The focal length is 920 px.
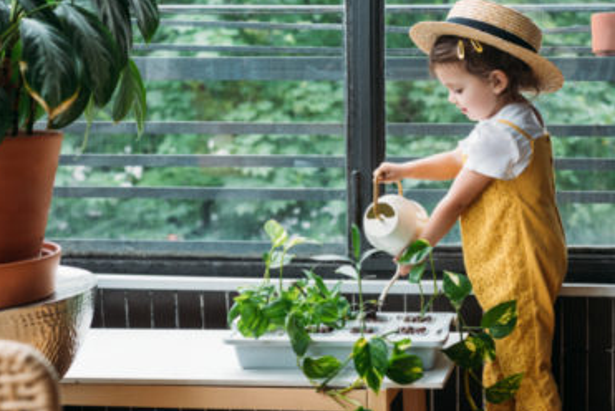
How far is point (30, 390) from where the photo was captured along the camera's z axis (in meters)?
0.73

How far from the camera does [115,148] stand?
270cm

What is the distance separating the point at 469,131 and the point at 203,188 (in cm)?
77

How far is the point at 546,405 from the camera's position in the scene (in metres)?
2.21

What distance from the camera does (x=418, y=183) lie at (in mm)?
2561

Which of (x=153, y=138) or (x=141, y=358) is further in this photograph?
(x=153, y=138)

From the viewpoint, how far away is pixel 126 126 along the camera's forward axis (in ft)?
8.84

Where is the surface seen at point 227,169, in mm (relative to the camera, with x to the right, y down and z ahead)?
(-226, -102, 2645)

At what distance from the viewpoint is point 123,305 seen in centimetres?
266

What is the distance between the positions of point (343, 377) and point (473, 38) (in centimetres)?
85

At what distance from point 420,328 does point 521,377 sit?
27 centimetres

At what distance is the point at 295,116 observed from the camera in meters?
2.60

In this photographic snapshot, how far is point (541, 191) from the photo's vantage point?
222cm

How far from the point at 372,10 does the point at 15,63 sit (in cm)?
108

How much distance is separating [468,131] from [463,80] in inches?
12.4

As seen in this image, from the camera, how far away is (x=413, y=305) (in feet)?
8.23

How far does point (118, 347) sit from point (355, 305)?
2.08 feet

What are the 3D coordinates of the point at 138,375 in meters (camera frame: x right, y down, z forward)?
(-0.38, 0.39, 2.12)

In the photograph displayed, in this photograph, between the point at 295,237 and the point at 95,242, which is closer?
the point at 295,237

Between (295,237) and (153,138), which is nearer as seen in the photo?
(295,237)

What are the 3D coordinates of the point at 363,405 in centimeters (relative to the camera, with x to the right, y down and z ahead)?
(12, 44, 202)
